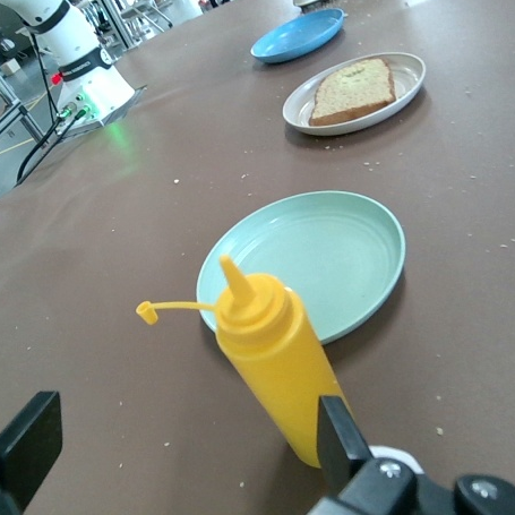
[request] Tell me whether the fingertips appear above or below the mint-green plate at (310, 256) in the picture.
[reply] below
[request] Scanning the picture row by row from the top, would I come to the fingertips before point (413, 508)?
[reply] yes
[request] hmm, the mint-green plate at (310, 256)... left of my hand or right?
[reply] right
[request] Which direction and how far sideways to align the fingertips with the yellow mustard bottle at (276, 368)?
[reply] 1.5 inches right
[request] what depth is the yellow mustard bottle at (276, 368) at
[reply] 8.4 inches
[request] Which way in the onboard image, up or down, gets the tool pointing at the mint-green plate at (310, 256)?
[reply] up
